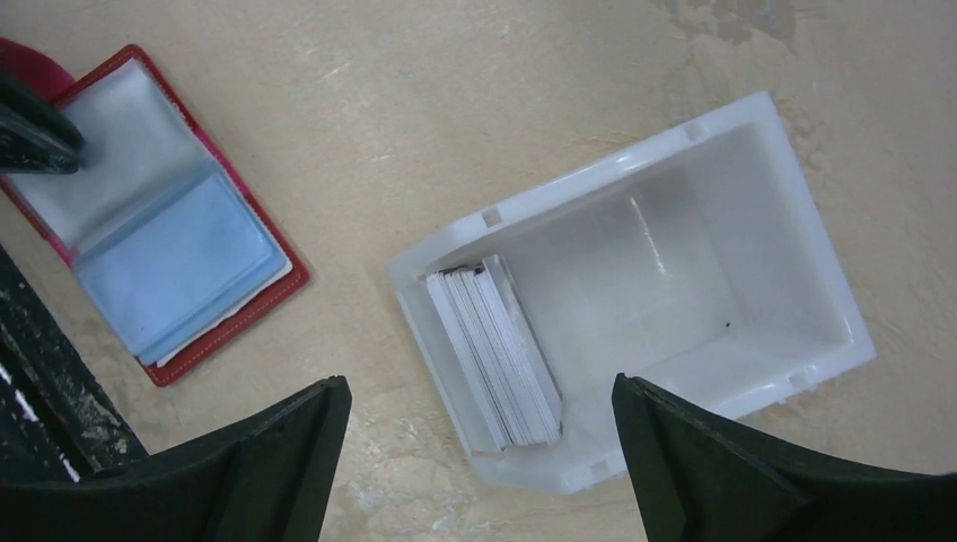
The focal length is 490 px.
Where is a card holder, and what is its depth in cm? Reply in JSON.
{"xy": [154, 223], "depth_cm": 25.7}
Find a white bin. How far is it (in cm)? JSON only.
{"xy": [666, 251], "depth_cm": 27.7}
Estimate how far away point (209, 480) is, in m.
0.073
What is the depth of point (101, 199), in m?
0.261
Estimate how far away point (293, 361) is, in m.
0.272
